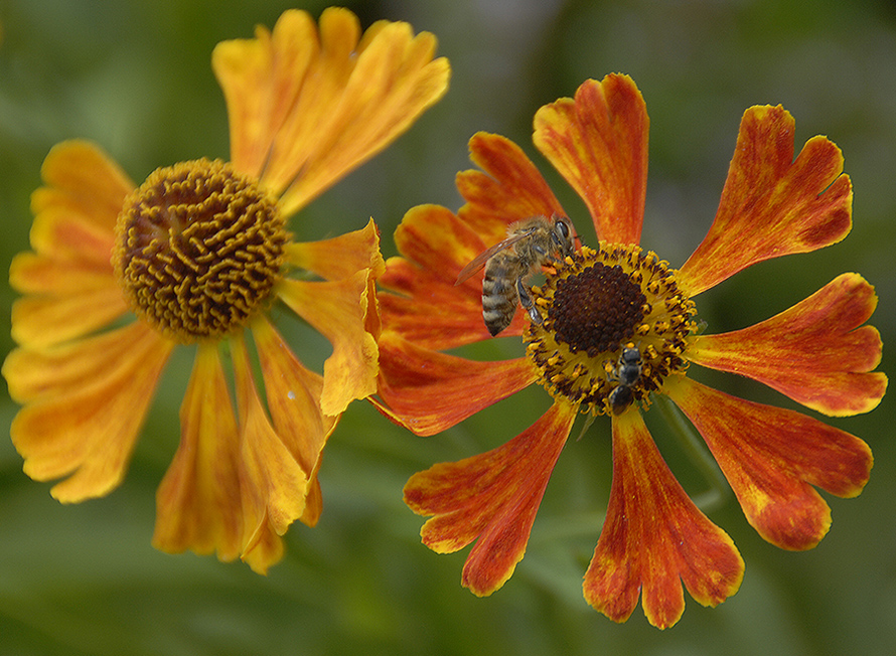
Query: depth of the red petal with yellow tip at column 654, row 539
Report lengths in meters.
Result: 0.109 m.
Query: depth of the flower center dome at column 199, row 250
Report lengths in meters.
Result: 0.128 m.
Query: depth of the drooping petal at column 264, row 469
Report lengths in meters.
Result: 0.120 m.
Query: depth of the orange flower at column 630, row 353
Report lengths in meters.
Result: 0.109 m.
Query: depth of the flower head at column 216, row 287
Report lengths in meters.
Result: 0.128 m.
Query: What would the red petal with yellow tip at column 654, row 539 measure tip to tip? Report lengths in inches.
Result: 0.7 in.
